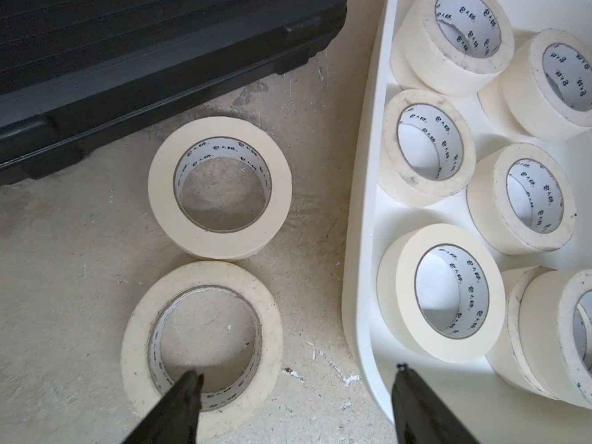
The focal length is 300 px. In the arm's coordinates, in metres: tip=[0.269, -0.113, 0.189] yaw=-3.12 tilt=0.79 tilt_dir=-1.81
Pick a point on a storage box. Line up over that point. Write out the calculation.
Storage box: at (361, 252)
Where the gripper would land: (254, 343)
Gap right in the picture ≈ 0.063 m
Gap up in the picture ≈ 0.059 m
Picture right, in the arm's axes = (cos(yaw), sin(yaw)) = (cos(-3.12), sin(-3.12)) = (-1.000, -0.022)
Picture up, in the arm's axes = (-sin(yaw), cos(yaw)) = (0.022, -1.000)
Move = gap right × picture right + gap up × picture up = 0.063 × (-1.000, -0.022) + 0.059 × (0.022, -1.000) = (-0.062, -0.060) m
New position = tip + move = (0.269, -0.113) + (-0.062, -0.060) = (0.207, -0.173) m
Distance to move = √((-0.062)² + (-0.060)²) = 0.086 m
Lined up already (within 0.02 m)? 0.086 ≥ 0.02, so no
